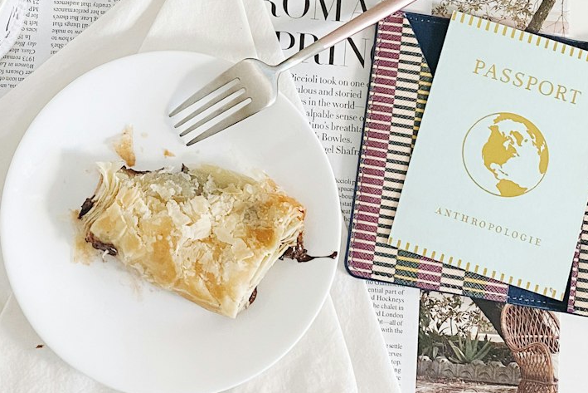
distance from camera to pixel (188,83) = 0.693 m
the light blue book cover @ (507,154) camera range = 0.723 m
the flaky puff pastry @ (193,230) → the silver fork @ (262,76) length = 0.084 m
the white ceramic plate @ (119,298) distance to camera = 0.684 m
